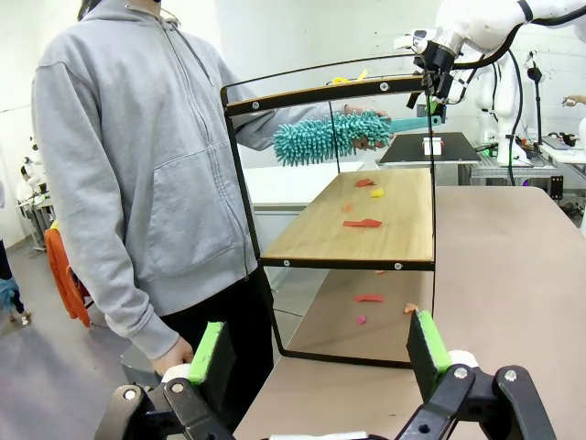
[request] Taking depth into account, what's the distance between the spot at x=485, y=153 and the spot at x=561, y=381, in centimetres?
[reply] 213.8 cm.
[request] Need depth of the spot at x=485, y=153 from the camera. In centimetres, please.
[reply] 202.8 cm.
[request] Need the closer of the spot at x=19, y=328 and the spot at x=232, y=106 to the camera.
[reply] The spot at x=232, y=106.
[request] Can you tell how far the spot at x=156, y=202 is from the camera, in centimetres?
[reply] 49.6 cm.
